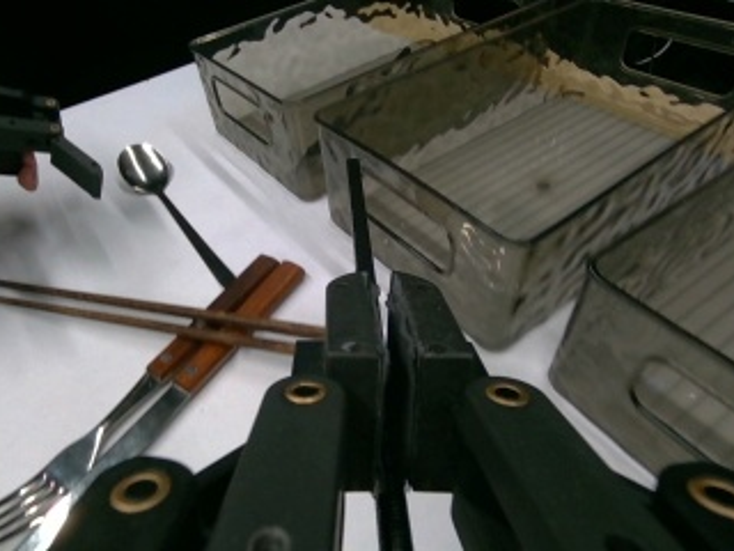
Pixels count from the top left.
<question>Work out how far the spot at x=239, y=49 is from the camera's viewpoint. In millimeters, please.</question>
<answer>About 414 millimeters.</answer>
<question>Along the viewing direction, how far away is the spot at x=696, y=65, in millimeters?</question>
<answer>Maybe 367 millimeters.</answer>
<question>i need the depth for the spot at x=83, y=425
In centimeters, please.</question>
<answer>The spot at x=83, y=425 sits about 24.2 centimeters away.</answer>
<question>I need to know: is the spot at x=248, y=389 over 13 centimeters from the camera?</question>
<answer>Yes</answer>
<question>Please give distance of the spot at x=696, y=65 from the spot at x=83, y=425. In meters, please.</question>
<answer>Roughly 0.454 meters in a straight line.</answer>
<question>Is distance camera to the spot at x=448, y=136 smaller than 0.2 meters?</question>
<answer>No</answer>
